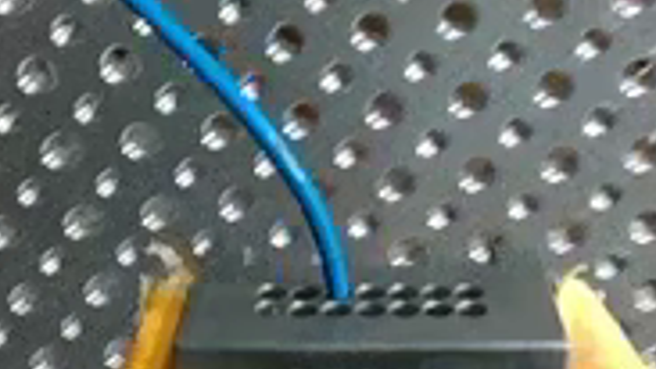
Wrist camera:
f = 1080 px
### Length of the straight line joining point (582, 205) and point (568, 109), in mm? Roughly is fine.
26 millimetres

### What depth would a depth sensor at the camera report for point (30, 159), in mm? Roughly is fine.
268 millimetres

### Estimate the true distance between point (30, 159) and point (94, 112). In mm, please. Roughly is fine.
20 millimetres

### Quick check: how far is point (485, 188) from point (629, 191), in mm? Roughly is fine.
35 millimetres

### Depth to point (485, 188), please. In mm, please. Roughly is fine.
265 millimetres

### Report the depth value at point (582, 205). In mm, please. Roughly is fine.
266 millimetres

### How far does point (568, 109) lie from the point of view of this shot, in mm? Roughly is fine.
255 millimetres

